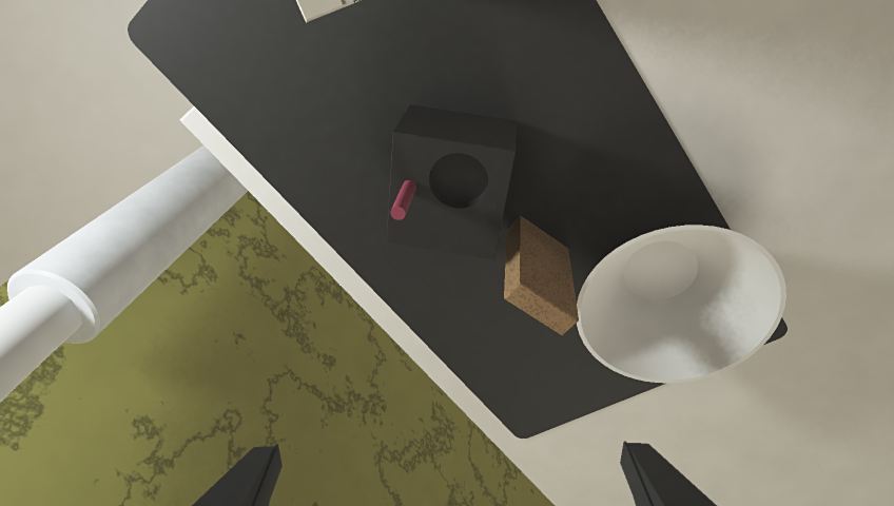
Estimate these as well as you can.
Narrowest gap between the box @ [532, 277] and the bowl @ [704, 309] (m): 0.006 m
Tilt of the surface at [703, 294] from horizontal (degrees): 53°
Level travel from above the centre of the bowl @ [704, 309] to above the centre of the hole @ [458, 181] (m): 0.185 m
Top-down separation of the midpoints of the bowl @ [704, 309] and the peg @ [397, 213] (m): 0.211 m
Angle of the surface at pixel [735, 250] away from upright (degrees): 37°
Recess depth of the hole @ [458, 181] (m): 0.010 m
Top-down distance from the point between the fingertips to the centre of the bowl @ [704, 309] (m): 0.186 m
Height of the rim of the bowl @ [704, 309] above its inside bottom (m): 0.052 m
